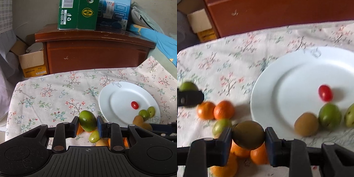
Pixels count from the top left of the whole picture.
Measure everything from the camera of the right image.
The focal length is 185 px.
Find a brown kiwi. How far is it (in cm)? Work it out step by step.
Pixel: (248, 135)
Endpoints: (243, 121), (254, 149)
Span in pixels = √((254 − 243)² + (149 − 121)²) = 30 px
Real span ≈ 2.3 cm
Distance from the camera = focal length × real span / span in pixels = 185 × 2.3 / 30 = 14.2 cm
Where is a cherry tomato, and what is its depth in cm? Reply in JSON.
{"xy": [325, 92], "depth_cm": 23.5}
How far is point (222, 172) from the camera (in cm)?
19.5
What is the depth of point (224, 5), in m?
0.379
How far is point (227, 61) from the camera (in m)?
0.389
